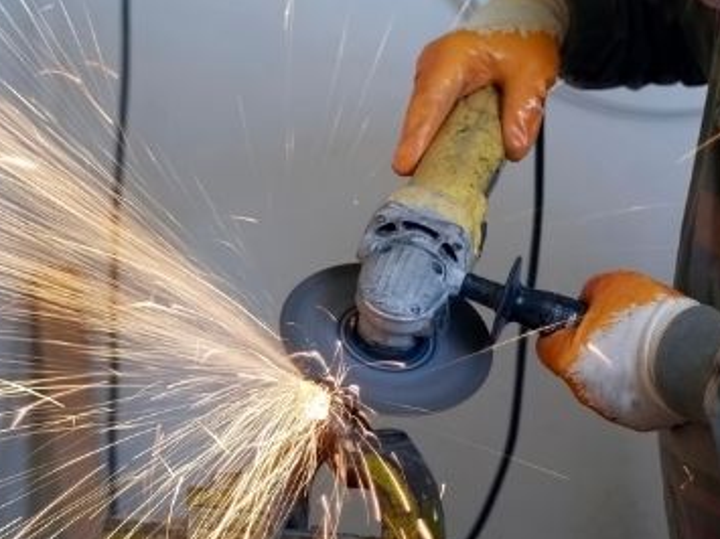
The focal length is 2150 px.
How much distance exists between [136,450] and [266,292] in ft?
1.21

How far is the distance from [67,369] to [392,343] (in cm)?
172

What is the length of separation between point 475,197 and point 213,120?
1.47m

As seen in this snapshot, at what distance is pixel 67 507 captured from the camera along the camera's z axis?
3.87 m

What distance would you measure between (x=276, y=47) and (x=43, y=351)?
2.28 ft

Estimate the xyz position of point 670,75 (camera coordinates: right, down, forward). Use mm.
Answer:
(419, -262, 2900)

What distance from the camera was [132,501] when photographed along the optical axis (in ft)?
12.6

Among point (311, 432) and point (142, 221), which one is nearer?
point (311, 432)

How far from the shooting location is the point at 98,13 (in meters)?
3.85

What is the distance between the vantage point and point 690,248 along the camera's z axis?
250 centimetres

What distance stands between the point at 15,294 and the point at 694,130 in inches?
47.2

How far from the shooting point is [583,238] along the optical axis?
3.59 m

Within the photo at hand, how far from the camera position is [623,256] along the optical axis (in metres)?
3.58

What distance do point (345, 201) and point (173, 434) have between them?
1.69 feet

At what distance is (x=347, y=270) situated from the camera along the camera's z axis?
2403mm

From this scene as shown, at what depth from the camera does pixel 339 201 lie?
12.3 ft

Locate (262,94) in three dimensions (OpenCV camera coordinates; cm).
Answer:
(-17, -31, 378)

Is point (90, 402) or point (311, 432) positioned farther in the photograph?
point (90, 402)

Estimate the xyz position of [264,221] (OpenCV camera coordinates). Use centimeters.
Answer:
(-17, -8, 381)

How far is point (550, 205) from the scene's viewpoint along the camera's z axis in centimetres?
362
